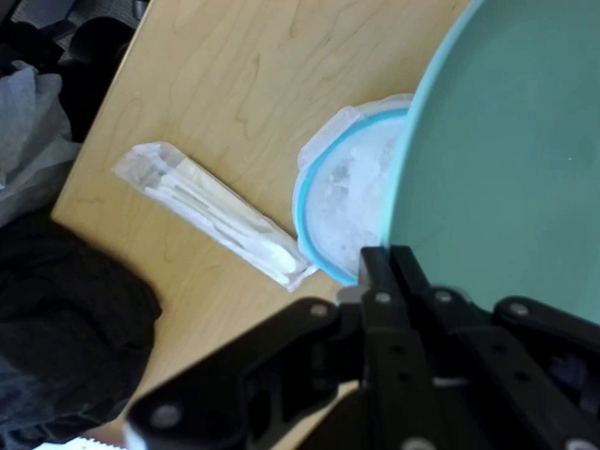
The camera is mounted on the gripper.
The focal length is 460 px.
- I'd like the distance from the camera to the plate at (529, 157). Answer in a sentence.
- It's roughly 18.7 cm from the lens.
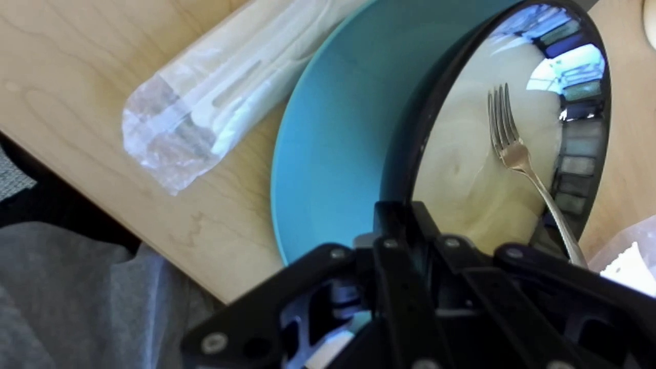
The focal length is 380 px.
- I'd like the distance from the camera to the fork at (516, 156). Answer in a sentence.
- It's roughly 27.9 cm from the lens.
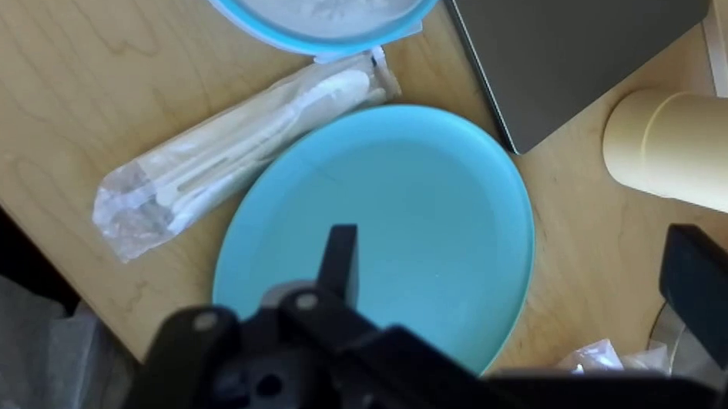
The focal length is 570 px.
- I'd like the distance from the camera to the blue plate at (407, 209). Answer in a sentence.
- It's roughly 43.4 cm from the lens.
